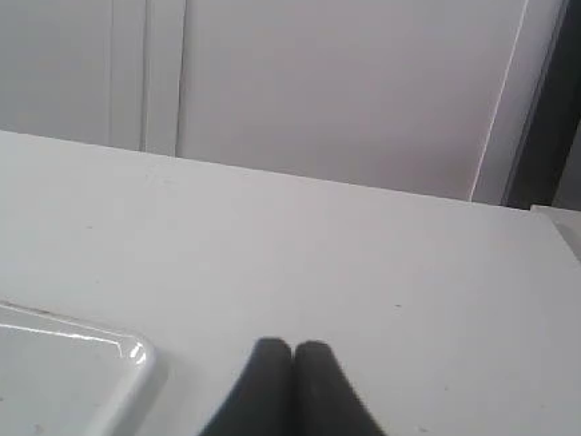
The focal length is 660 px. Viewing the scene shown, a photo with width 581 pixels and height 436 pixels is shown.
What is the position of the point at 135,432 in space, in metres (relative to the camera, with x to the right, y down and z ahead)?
(-0.086, 0.119, 0.371)

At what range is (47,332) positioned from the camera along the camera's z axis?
0.451 metres

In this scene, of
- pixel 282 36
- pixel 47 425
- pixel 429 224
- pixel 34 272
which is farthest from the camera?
pixel 282 36

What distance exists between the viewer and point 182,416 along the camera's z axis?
0.385 m

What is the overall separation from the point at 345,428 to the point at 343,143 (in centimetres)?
92.6

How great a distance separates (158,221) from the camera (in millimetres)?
619

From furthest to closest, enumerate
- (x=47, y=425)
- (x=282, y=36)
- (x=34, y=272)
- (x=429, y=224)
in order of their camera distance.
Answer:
1. (x=282, y=36)
2. (x=429, y=224)
3. (x=34, y=272)
4. (x=47, y=425)

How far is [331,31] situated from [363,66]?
6.8cm

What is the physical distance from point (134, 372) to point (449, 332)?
0.227m

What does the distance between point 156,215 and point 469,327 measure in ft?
1.001

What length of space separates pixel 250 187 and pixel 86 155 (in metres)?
0.200

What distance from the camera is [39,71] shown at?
1.057 meters

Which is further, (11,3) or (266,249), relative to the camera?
(11,3)

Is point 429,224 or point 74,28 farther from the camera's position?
point 74,28

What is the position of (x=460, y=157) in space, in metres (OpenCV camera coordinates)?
(0.252, -0.090, 0.977)

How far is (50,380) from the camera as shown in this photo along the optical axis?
0.408 metres

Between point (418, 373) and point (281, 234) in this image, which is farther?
point (281, 234)

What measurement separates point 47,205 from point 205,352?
0.276 metres

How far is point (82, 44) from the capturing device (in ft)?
3.379

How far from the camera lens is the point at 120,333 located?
45.4cm

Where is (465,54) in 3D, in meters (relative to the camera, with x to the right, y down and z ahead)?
(0.245, -0.229, 0.922)

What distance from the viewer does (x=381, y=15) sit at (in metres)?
0.924

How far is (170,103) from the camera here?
103.3 cm
